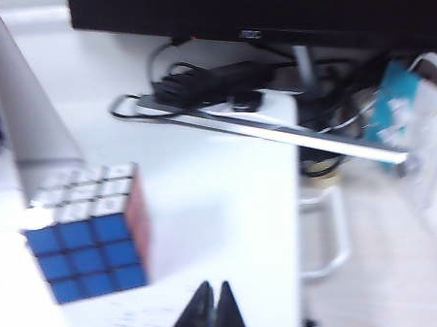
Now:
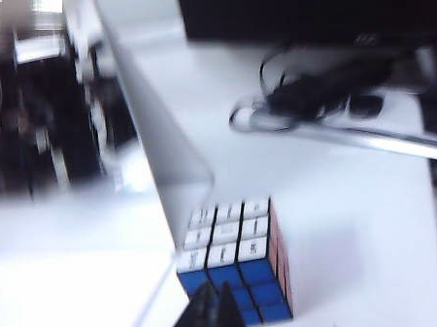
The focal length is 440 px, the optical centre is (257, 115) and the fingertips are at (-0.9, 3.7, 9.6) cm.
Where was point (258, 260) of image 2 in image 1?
[112, 215]
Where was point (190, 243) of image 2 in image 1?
[42, 202]
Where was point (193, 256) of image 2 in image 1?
[42, 214]
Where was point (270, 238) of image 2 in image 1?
[130, 198]
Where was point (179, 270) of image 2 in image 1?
[25, 229]
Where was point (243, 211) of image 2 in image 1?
[104, 174]
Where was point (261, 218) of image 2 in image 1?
[123, 180]
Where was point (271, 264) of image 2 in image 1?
[126, 221]
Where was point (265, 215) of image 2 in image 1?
[128, 177]
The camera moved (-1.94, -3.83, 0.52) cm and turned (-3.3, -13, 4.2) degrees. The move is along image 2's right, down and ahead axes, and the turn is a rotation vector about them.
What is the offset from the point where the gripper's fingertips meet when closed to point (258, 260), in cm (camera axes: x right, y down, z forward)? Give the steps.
Same point in image 1: (112, 215)
Lens distortion: small
Without the rotation = (112, 215) rotated by (3.3, 13, -4.2) degrees = (224, 191)
Disparity in y = 191 - 260 = -69 px
Pixels from centre = 191 - 115 = 76 px
Depth = (focal length * move down - pixels from centre * move ahead) / disparity = (440 * (-3.83) - 76 * 0.52) / (-69) = (-1685.2 - 39.52) / (-69) = -1724.72 / (-69) = 25.0 cm
Right of the camera = (x - centre x) * depth / focal length = (258 - 257) * 25.0 / 440 = 0.1 cm
Down from the camera = (y - centre y) * depth / focal length = (260 - 115) * 25.0 / 440 = 8.2 cm
From the fingertips = (right, down, depth) - fingertips = (0.1, 8.2, 25.0) - (-0.9, 3.7, 9.6) = (1.0, 4.5, 15.4) cm
Between the fingers? no
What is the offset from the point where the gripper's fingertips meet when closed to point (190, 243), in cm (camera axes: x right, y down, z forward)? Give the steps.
Same point in image 1: (42, 202)
Lens distortion: small
Without the rotation = (42, 202) rotated by (3.3, 13, -4.2) degrees = (162, 181)
Disparity in y = 181 - 243 = -62 px
Pixels from centre = 181 - 115 = 66 px
Depth = (focal length * move down - pixels from centre * move ahead) / disparity = (440 * (-3.83) - 66 * 0.52) / (-62) = (-1685.2 - 34.32) / (-62) = -1719.52 / (-62) = 27.7 cm
Right of the camera = (x - centre x) * depth / focal length = (190 - 257) * 27.7 / 440 = -4.2 cm
Down from the camera = (y - centre y) * depth / focal length = (243 - 115) * 27.7 / 440 = 8.1 cm
From the fingertips = (right, down, depth) - fingertips = (-4.2, 8.1, 27.7) - (-0.9, 3.7, 9.6) = (-3.3, 4.4, 18.1) cm
Between the fingers? no
